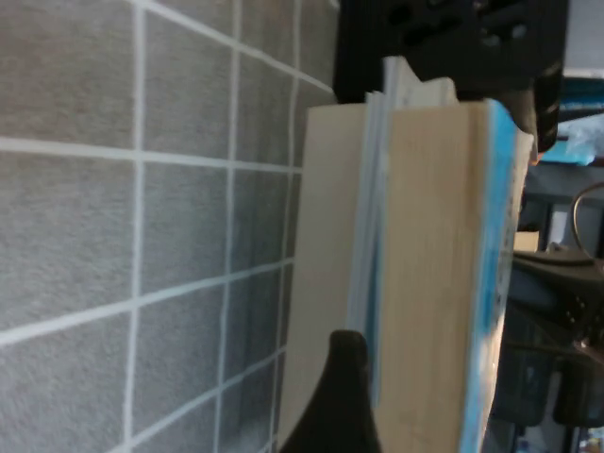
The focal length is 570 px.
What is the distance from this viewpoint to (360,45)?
27.2 cm

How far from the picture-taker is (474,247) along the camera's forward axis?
0.154m

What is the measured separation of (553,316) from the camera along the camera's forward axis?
0.375 m

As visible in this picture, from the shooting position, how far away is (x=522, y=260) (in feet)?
1.259

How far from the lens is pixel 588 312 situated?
1.194 feet

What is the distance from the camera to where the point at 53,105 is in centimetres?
14.1

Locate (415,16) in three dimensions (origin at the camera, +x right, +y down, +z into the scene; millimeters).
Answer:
(54, -100, 264)

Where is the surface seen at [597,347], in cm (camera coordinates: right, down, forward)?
(19.2, 7.3, 36.9)

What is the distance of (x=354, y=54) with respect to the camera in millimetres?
272

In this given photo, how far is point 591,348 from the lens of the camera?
1.217 feet

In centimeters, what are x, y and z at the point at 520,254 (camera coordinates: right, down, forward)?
(15.0, 1.4, 38.7)

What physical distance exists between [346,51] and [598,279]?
220 mm

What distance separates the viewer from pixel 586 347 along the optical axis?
37.1cm
